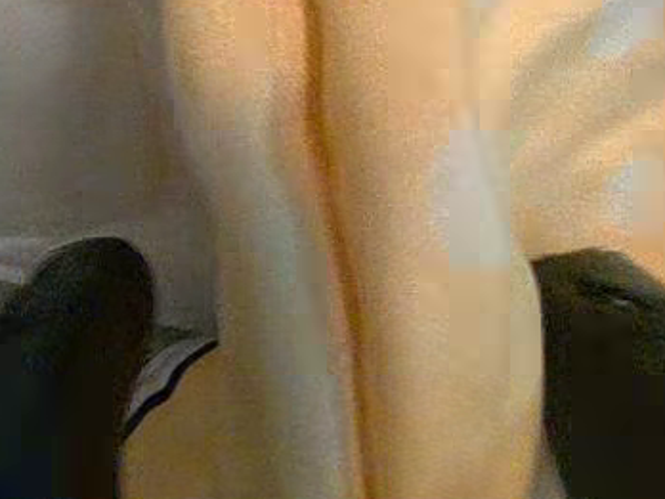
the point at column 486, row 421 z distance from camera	3.0 inches.
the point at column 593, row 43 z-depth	3.9 inches.
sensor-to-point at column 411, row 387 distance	2.8 inches.
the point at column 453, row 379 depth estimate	2.8 inches.
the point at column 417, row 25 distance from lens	2.6 inches.
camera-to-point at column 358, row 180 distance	2.7 inches.
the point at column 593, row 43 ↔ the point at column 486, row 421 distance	2.1 inches.
